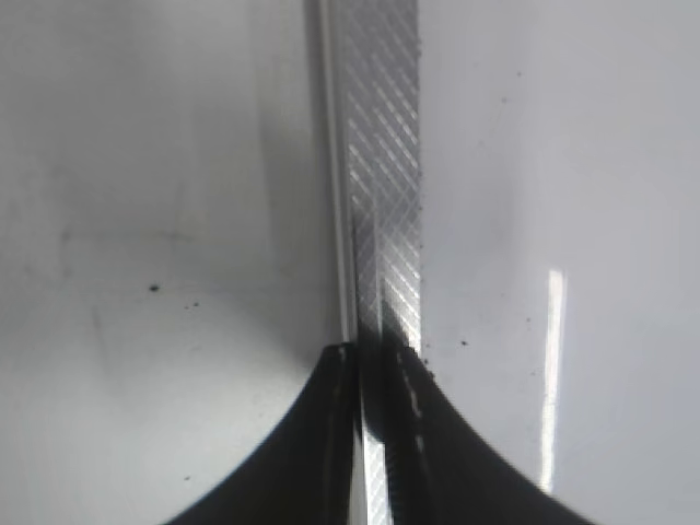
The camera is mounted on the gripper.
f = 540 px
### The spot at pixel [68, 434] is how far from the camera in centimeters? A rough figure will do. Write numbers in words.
eleven centimetres

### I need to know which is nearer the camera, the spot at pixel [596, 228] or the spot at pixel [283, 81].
the spot at pixel [283, 81]

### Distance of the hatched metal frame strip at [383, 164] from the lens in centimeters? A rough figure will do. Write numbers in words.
eleven centimetres

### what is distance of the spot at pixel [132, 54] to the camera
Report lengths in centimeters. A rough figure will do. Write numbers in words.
ten centimetres

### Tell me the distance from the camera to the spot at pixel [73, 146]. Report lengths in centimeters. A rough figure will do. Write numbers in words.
ten centimetres

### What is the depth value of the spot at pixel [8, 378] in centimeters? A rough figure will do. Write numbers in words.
eleven centimetres

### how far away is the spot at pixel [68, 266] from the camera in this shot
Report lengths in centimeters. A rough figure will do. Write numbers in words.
eleven centimetres

